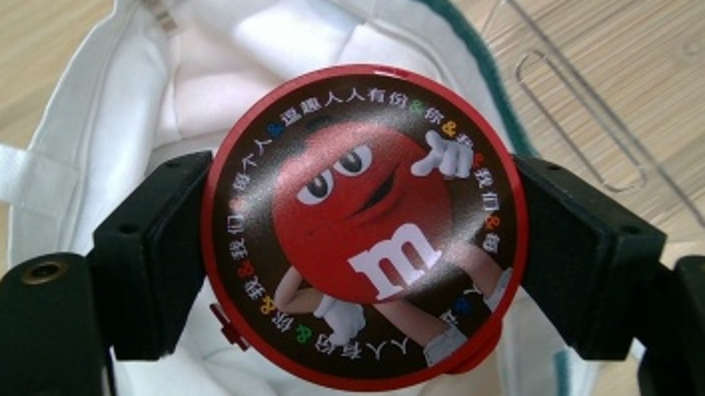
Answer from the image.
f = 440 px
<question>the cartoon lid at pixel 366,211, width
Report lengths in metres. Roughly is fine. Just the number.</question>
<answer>0.07</answer>
